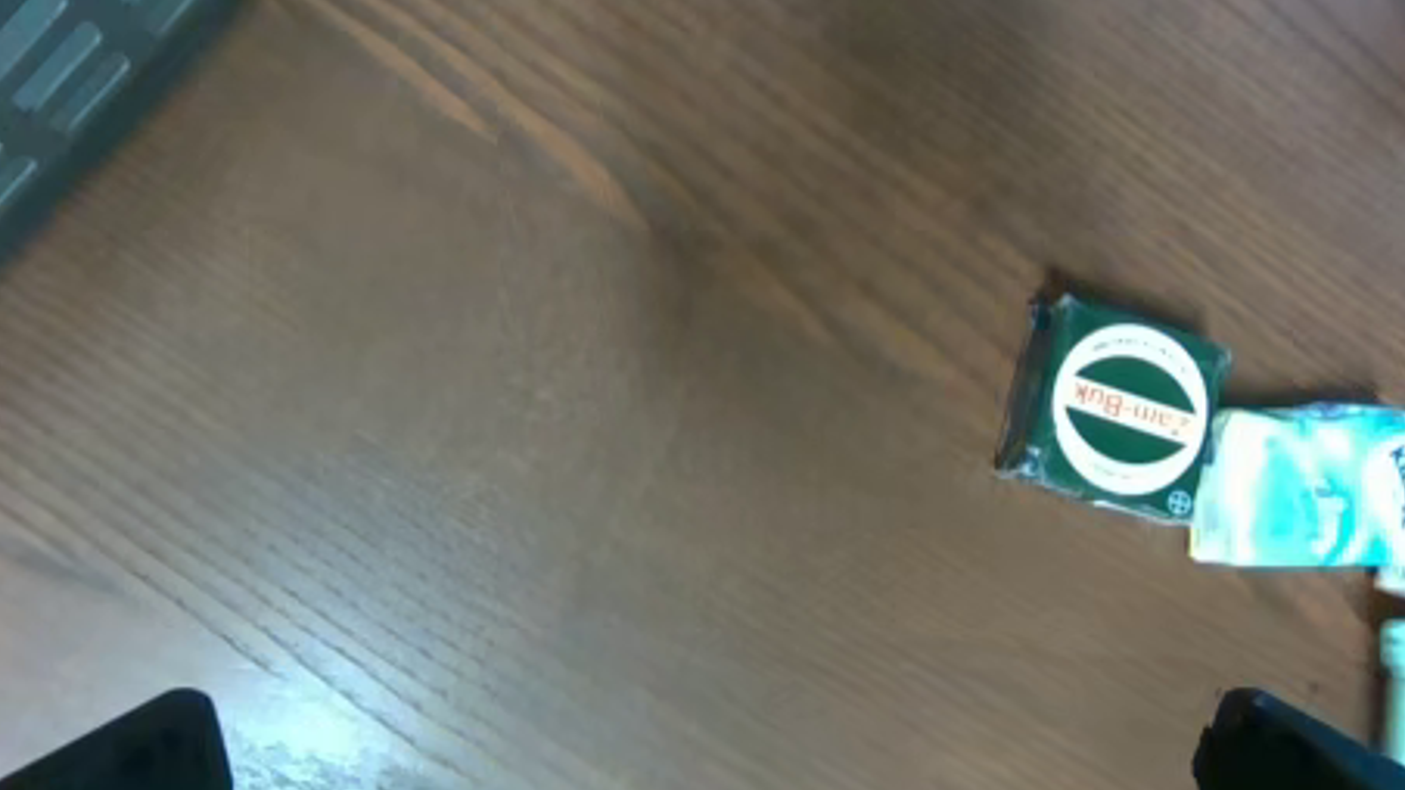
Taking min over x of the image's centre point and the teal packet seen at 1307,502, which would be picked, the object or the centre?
the centre
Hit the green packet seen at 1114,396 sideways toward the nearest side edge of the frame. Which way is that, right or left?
right
